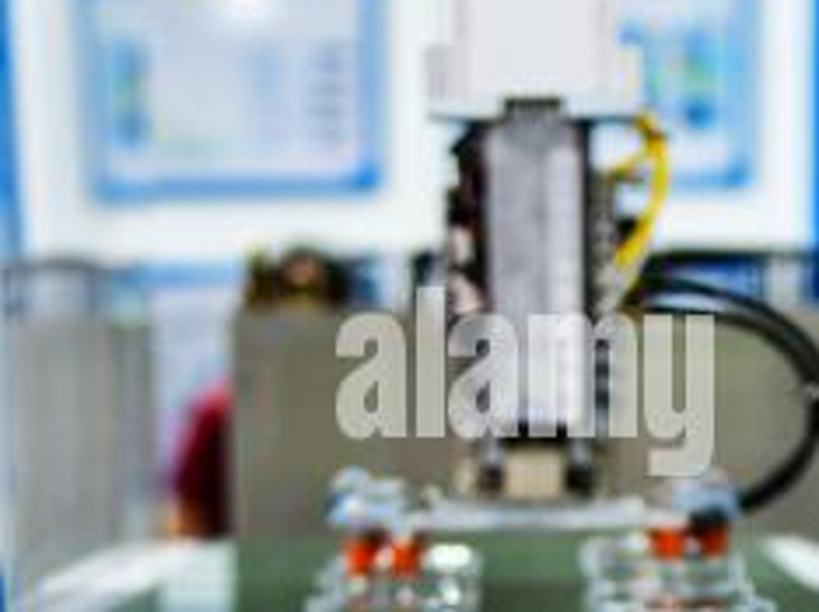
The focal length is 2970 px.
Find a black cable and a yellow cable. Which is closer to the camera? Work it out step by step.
Black cable: pixel (771, 333), depth ≈ 143.5 cm
Yellow cable: pixel (656, 190), depth ≈ 123.1 cm
Depths: 123.1 < 143.5
Closer: yellow cable
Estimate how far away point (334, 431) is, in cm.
162.0
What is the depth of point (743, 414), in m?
1.61
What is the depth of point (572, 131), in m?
1.11
